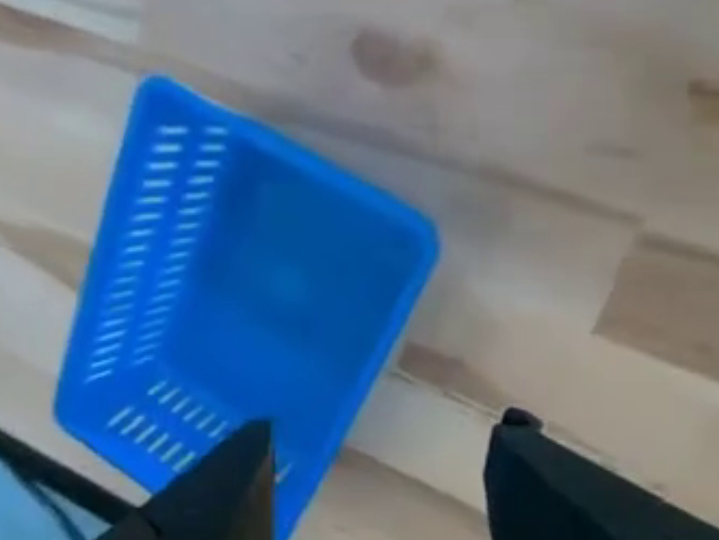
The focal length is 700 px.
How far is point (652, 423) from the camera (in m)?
0.250
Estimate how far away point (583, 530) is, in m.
0.074
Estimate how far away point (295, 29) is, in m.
0.260
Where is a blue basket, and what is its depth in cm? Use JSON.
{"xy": [265, 261], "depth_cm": 29.4}
